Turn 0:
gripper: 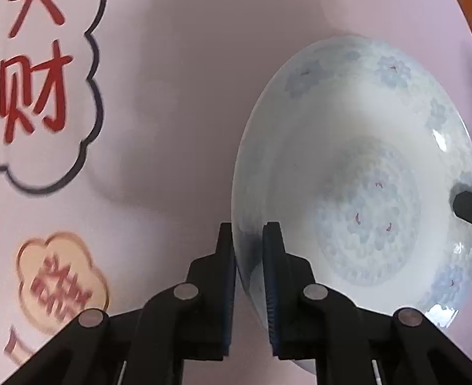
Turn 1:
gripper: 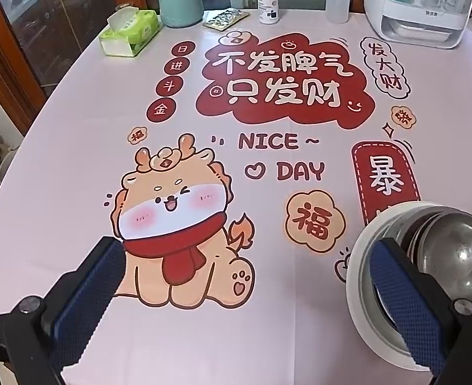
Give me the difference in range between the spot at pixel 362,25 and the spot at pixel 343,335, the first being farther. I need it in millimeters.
339 millimeters
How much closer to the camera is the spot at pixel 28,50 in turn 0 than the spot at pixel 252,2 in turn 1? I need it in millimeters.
630 millimeters
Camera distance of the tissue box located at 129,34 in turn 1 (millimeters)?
610 millimeters
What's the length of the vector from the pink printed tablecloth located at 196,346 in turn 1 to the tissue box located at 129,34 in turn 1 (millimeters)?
642 millimeters
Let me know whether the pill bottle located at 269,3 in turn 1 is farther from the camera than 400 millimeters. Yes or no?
yes
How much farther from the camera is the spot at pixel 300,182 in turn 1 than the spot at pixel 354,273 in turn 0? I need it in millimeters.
280 millimeters
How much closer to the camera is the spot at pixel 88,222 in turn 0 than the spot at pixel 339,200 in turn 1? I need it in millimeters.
278 millimeters
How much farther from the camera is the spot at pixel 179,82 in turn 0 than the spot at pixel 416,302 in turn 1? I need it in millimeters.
71 millimeters
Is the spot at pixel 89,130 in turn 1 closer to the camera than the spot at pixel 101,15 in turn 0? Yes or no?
no
